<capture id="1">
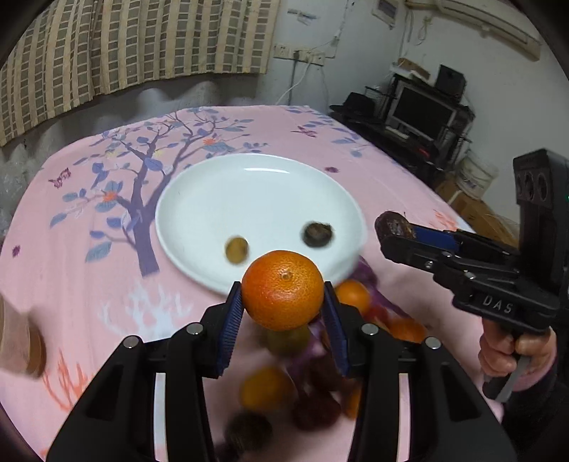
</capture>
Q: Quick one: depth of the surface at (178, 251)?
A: about 8.0 inches
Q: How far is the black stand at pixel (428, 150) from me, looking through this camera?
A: about 35.3 inches
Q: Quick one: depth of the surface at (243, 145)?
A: about 16.6 inches
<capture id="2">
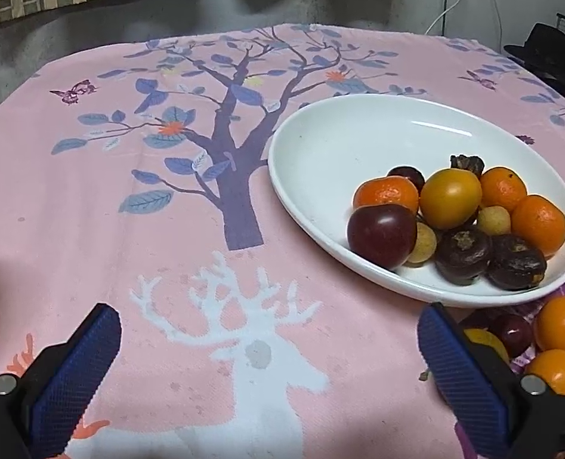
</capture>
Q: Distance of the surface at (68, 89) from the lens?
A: about 16.4 inches
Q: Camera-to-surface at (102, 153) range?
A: about 12.2 inches
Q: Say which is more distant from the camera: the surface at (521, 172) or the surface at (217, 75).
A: the surface at (217, 75)
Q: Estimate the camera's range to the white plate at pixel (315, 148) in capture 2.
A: about 11.9 inches
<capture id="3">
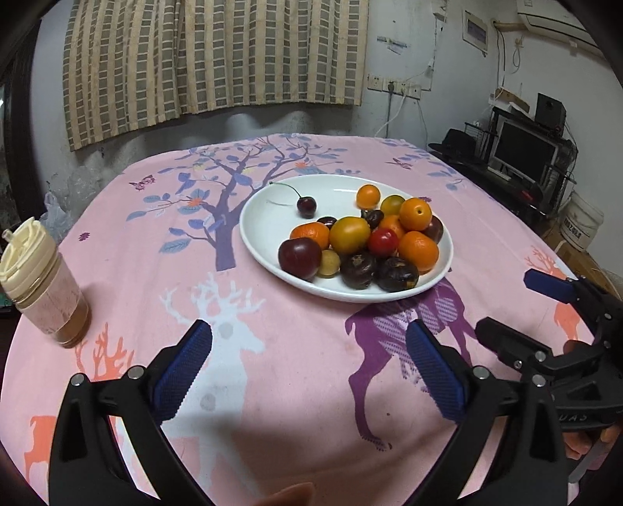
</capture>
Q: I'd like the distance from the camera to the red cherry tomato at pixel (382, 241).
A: about 8.6 inches
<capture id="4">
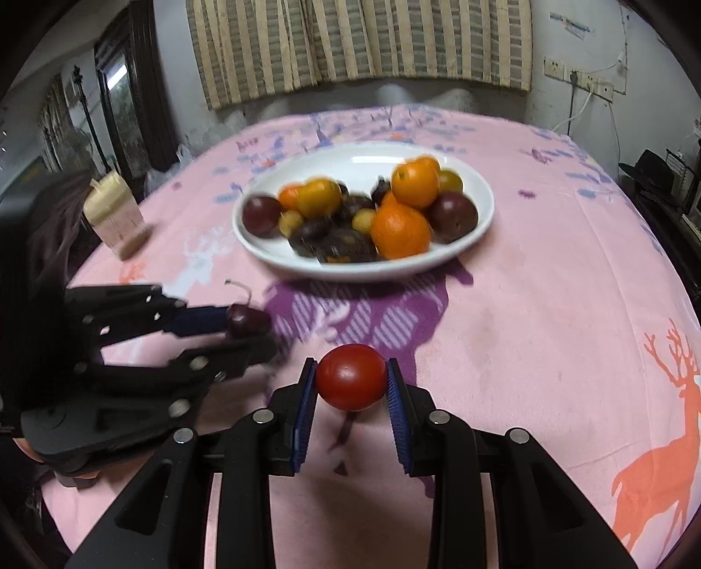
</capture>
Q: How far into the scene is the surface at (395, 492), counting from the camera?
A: about 4.2 inches
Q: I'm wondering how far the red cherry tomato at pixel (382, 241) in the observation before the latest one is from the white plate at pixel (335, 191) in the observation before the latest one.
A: about 6.8 inches
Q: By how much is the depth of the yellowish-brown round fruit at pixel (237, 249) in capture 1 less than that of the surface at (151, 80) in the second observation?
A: 8.4 inches
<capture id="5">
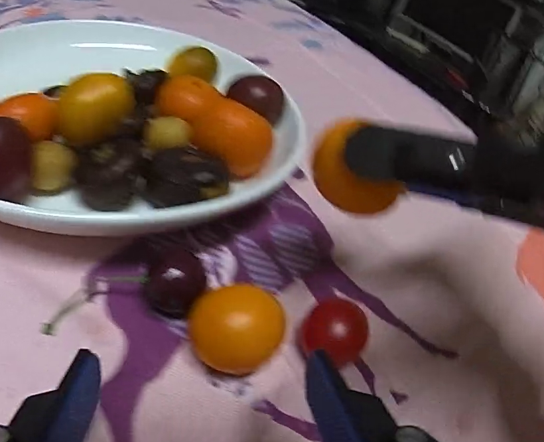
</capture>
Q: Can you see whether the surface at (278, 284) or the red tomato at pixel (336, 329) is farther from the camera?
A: the surface at (278, 284)
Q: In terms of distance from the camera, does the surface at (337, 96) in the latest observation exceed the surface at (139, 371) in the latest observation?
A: yes
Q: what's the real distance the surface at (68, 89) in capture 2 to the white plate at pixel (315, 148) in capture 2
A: about 14.3 inches
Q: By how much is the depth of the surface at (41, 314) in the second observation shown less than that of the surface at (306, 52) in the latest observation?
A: 10.4 inches
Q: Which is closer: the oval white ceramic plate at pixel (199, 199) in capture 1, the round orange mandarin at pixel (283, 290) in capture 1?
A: the round orange mandarin
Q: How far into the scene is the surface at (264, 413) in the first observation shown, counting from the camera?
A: about 4.8 inches
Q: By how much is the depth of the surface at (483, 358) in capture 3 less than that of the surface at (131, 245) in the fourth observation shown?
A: 5.0 inches
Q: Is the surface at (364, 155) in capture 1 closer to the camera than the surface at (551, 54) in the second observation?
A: yes
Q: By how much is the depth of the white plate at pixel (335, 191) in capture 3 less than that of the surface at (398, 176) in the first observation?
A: 2.7 inches
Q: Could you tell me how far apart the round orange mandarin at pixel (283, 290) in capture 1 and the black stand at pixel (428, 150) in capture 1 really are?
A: about 47.2 inches
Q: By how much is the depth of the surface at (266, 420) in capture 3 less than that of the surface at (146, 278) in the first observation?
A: 2.4 inches
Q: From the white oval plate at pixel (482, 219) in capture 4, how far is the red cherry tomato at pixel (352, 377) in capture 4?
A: about 6.6 inches
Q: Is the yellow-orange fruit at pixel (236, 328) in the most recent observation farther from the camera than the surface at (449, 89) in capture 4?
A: no
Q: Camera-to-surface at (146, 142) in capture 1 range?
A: about 15.1 inches
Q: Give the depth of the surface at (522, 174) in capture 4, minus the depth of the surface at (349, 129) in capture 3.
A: -30.9 inches
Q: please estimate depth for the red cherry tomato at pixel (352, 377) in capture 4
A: about 4.0 inches
